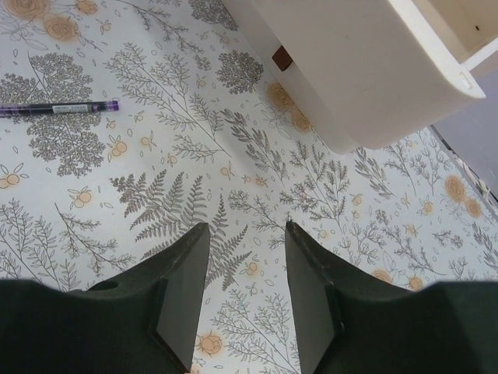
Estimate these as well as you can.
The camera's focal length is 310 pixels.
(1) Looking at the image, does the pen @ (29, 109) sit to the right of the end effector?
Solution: no
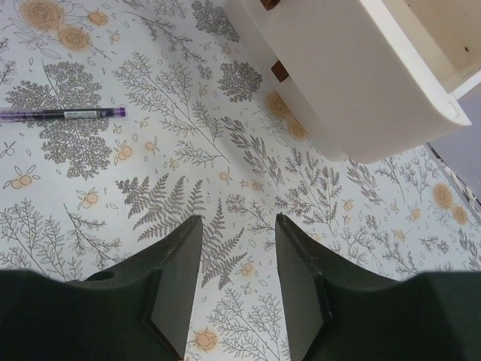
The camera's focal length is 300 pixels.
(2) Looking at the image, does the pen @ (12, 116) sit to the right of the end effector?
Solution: no
